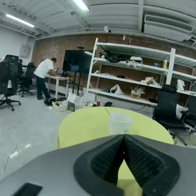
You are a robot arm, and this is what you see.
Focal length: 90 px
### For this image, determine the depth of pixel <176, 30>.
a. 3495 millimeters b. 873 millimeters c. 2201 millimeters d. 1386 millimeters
d

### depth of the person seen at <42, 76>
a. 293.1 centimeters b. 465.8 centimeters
a

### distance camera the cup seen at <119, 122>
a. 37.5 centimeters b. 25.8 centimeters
a

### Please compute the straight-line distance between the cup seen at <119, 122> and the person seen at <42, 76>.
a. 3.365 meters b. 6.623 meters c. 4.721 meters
a

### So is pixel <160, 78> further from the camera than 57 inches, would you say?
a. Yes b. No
a

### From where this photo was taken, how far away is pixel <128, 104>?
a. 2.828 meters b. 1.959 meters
a

